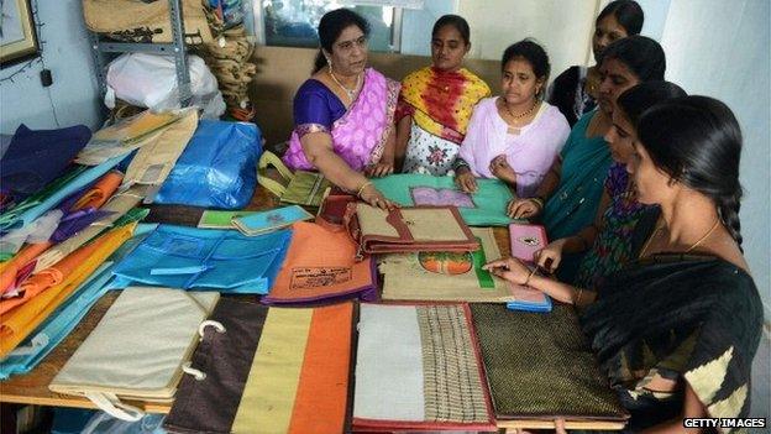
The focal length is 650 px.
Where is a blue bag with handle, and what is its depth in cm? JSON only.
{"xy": [215, 167], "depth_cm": 187.2}
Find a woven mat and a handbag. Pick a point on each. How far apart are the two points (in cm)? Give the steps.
Woven mat: at (541, 366), depth ≈ 134.1 cm
Handbag: at (408, 229), depth ≈ 165.2 cm
Gap across the image ≈ 38.2 cm
Depth gap = 165.2 - 134.1 = 31.1 cm
Distance = √(gap across the image² + depth gap²) = √(38.2² + 31.1²) = 49.3 cm
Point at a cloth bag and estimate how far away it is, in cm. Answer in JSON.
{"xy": [205, 260], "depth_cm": 159.8}
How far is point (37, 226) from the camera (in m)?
1.474
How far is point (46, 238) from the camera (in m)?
1.468
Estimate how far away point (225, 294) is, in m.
1.521
